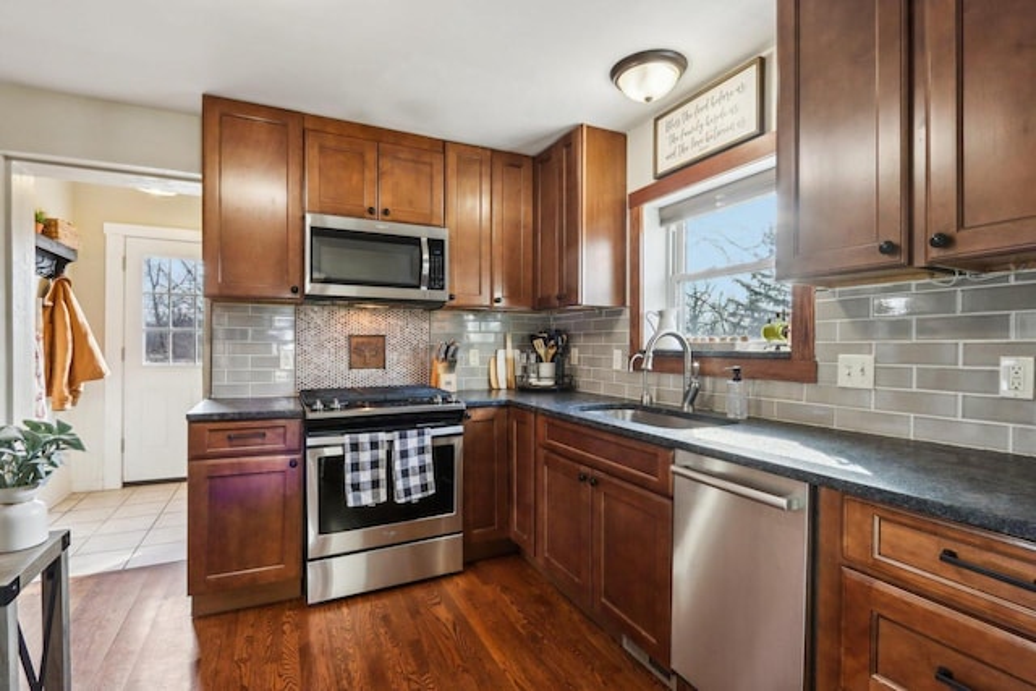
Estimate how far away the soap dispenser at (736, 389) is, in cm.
204.7
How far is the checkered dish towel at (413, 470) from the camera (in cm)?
248.2
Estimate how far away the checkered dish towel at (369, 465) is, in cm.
238.3
